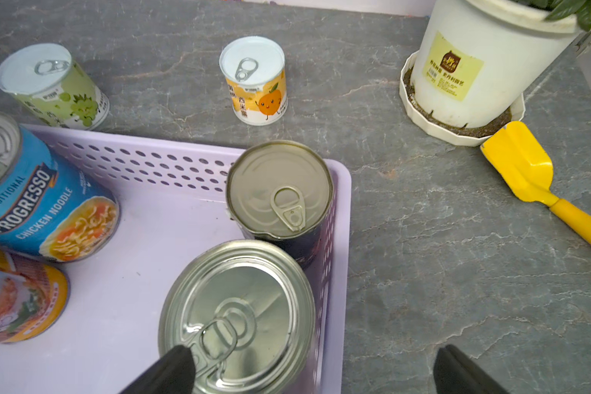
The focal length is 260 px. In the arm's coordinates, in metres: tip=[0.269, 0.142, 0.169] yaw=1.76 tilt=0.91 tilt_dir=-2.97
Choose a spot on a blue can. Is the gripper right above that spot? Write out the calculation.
Blue can: pixel (23, 201)
Going straight down, the gripper lands at: (310, 358)
Offset right in the picture ~ -0.215 m
Offset up in the picture ~ 0.094 m
Picture right, in the arm's axes = (cos(yaw), sin(yaw)) = (cos(1.76), sin(1.76)) = (-0.188, 0.982)
Picture up, in the arm's axes = (-sin(yaw), cos(yaw)) = (-0.982, -0.188)
Move = offset right * picture right + offset up * picture up = -0.215 * (-0.188, 0.982) + 0.094 * (-0.982, -0.188) = (-0.052, -0.229) m
New position = tip + move = (0.269, 0.142) + (-0.052, -0.229) = (0.217, -0.087) m
Length of the move = sqrt((-0.052)**2 + (-0.229)**2) = 0.235 m
Lined up (within 0.02 m)? 0.235 >= 0.02, so no
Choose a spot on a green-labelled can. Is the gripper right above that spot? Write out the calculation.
Green-labelled can: pixel (41, 74)
Going straight down, the gripper lands at: (310, 358)
Offset right in the picture ~ -0.296 m
Offset up in the picture ~ 0.252 m
Picture right, in the arm's axes = (cos(yaw), sin(yaw)) = (cos(1.76), sin(1.76)) = (-0.188, 0.982)
Picture up, in the arm's axes = (-sin(yaw), cos(yaw)) = (-0.982, -0.188)
Move = offset right * picture right + offset up * picture up = -0.296 * (-0.188, 0.982) + 0.252 * (-0.982, -0.188) = (-0.192, -0.338) m
New position = tip + move = (0.269, 0.142) + (-0.192, -0.338) = (0.077, -0.196) m
Length of the move = sqrt((-0.192)**2 + (-0.338)**2) = 0.389 m
Lined up (within 0.02 m)? 0.389 >= 0.02, so no
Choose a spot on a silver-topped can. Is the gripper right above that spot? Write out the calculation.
Silver-topped can: pixel (239, 304)
Going straight down, the gripper lands at: (310, 358)
Offset right in the picture ~ -0.042 m
Offset up in the picture ~ 0.026 m
Picture right, in the arm's axes = (cos(yaw), sin(yaw)) = (cos(1.76), sin(1.76)) = (-0.188, 0.982)
Picture up, in the arm's axes = (-sin(yaw), cos(yaw)) = (-0.982, -0.188)
Move = offset right * picture right + offset up * picture up = -0.042 * (-0.188, 0.982) + 0.026 * (-0.982, -0.188) = (-0.018, -0.046) m
New position = tip + move = (0.269, 0.142) + (-0.018, -0.046) = (0.251, 0.096) m
Length of the move = sqrt((-0.018)**2 + (-0.046)**2) = 0.049 m
Lined up (within 0.02 m)? 0.049 >= 0.02, so no
